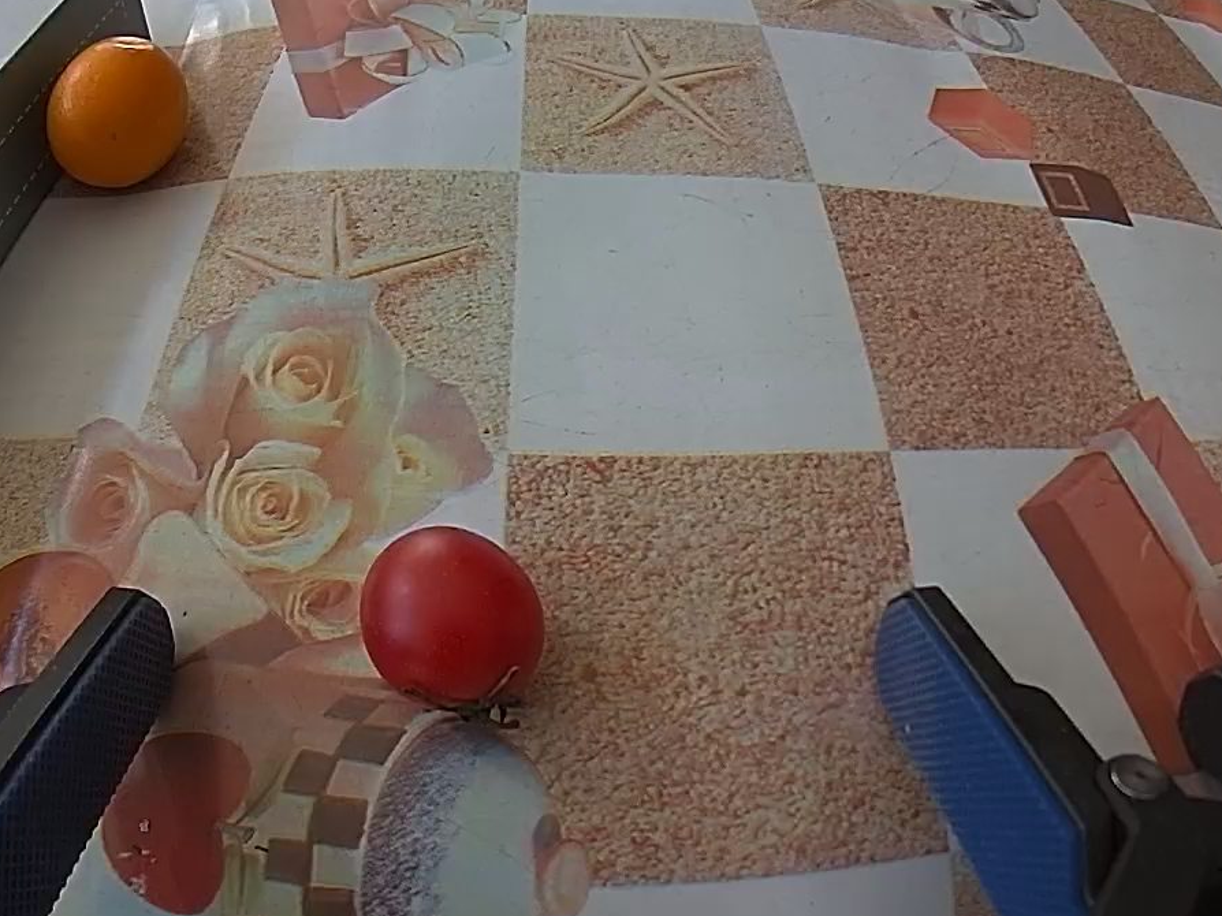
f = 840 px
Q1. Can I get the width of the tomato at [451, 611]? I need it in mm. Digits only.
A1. 23

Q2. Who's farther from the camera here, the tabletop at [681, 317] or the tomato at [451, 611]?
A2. tabletop

